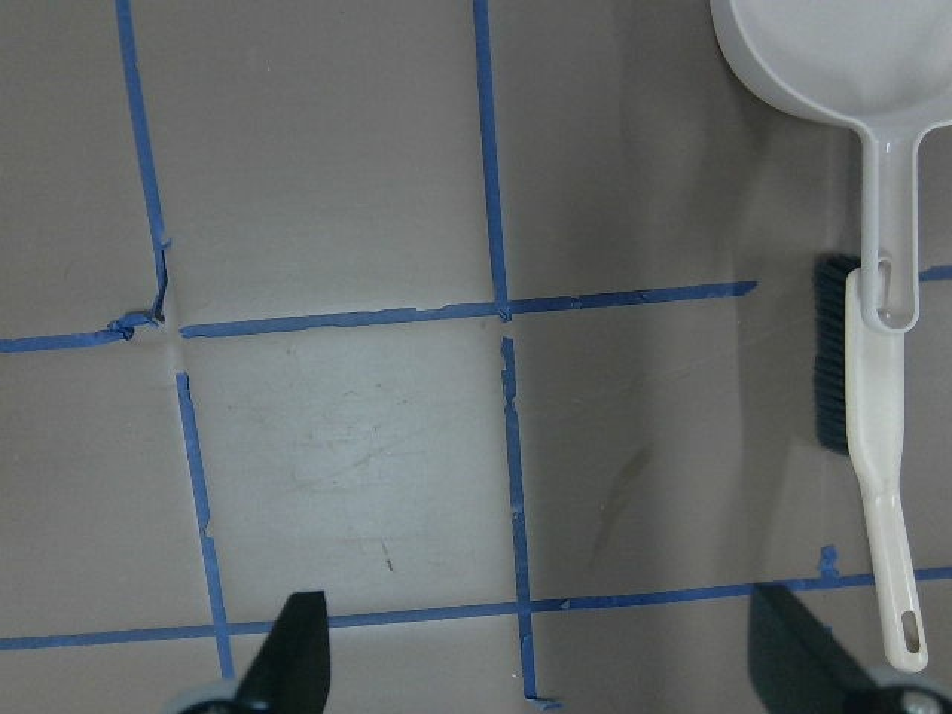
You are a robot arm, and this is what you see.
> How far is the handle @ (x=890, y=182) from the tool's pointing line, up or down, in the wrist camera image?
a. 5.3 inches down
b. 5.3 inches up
b
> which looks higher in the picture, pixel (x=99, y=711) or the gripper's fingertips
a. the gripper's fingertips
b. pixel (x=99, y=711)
a
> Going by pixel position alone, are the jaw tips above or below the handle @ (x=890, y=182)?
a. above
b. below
b
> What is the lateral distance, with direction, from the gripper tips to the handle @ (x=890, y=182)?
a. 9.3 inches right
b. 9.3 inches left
a
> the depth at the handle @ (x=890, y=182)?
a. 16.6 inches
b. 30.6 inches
a
